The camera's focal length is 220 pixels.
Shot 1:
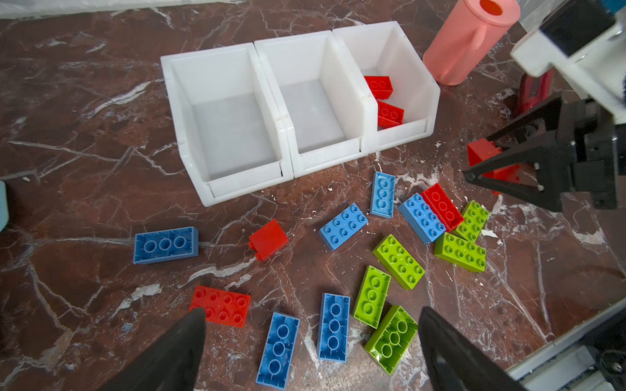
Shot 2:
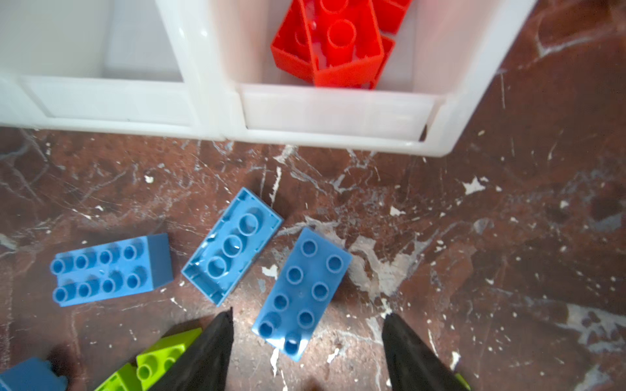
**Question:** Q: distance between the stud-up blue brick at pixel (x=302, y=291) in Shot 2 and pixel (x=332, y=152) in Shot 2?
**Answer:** 8.3 cm

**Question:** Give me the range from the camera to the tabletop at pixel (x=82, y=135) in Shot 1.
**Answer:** 31.3 cm

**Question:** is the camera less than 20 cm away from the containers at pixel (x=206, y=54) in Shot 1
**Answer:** no

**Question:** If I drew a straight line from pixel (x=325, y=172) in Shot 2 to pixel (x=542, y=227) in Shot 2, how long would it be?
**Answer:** 13.4 cm

